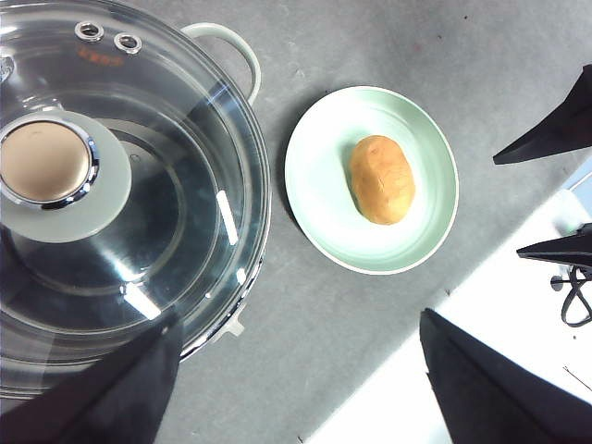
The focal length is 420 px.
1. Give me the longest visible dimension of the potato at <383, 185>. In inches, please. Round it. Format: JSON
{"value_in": 4}
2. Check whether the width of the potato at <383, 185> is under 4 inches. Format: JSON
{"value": true}
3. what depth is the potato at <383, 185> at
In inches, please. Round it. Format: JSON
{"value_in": 17}
